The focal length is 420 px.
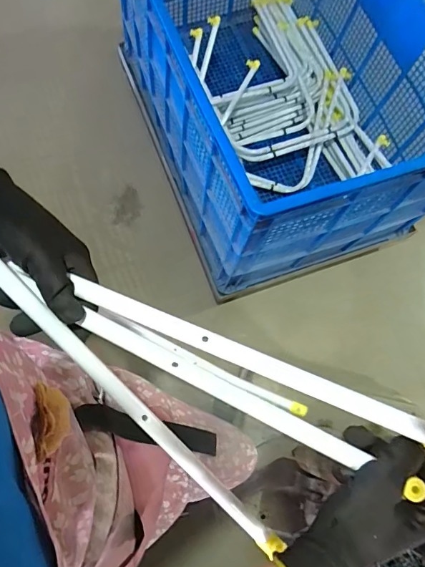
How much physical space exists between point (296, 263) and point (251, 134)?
1.702ft

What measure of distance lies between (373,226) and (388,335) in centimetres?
59.7

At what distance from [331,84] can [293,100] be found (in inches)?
5.52

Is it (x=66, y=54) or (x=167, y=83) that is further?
(x=66, y=54)

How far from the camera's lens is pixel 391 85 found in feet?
4.655

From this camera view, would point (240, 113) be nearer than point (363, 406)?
No

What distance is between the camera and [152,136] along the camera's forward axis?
1.561 m

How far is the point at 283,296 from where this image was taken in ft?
5.040

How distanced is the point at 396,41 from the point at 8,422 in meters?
1.535

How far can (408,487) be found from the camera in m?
0.318

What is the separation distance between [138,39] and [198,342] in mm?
1332

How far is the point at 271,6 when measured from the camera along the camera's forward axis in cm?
168.4

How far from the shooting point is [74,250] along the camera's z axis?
346 millimetres

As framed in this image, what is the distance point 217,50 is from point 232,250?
108.2cm

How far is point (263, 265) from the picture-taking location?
4.079 ft

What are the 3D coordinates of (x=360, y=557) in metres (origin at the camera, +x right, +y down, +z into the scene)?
(0.107, 0.202, 0.315)

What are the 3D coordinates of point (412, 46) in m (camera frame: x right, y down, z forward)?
(0.551, -0.663, 1.299)

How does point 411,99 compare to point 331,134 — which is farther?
point 331,134

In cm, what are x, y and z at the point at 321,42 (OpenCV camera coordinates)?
(36.0, -82.3, 154.6)

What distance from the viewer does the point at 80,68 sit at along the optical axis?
174.6 cm

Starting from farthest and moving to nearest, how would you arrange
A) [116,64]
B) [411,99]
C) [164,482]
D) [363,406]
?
[116,64] > [411,99] > [164,482] > [363,406]

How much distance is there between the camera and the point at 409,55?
1.325m

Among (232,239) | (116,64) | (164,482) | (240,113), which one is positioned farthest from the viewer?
(116,64)
